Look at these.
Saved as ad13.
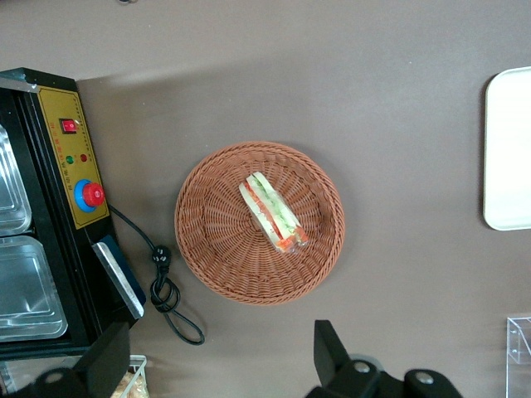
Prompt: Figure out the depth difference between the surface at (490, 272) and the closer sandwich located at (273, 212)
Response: around 9.0 centimetres

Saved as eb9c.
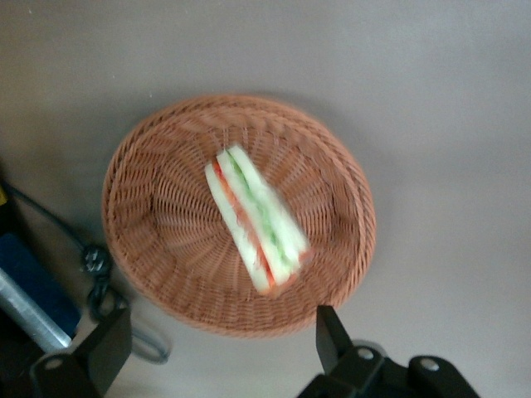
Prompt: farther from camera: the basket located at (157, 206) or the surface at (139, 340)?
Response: the surface at (139, 340)

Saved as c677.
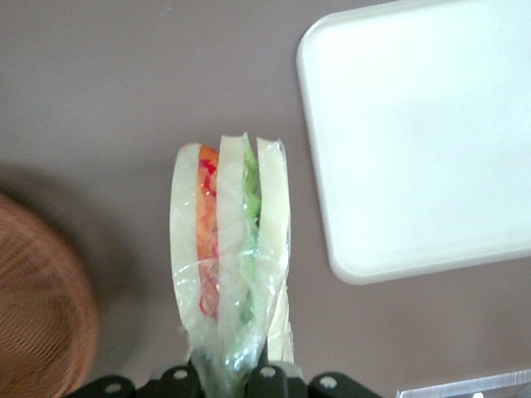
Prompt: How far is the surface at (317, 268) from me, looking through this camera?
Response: around 41.5 centimetres

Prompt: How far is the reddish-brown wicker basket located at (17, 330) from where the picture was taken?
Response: around 42.6 centimetres

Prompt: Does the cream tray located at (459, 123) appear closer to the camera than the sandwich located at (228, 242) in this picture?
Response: no

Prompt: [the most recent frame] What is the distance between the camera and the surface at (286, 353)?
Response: around 14.4 centimetres

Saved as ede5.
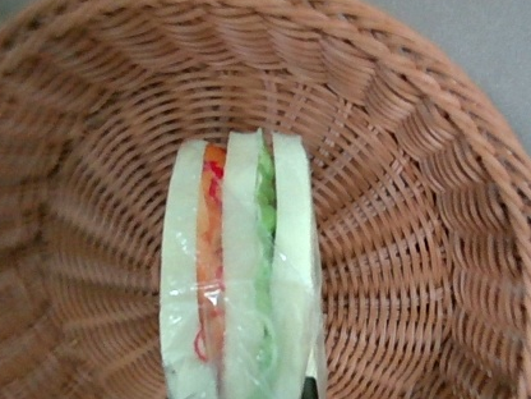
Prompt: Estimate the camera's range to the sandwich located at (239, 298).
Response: around 13.5 centimetres

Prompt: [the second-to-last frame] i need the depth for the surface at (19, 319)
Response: around 42.4 centimetres

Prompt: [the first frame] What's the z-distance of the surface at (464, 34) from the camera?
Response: around 51.2 centimetres

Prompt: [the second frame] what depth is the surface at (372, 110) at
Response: around 33.1 centimetres

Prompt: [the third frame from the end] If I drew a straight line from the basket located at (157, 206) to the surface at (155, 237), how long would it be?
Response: around 3.8 centimetres

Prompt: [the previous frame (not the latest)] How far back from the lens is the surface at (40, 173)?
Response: around 39.9 centimetres

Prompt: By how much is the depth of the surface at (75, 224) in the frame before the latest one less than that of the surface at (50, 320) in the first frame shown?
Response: 12.7 centimetres

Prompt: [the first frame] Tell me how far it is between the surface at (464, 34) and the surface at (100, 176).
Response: around 68.1 centimetres

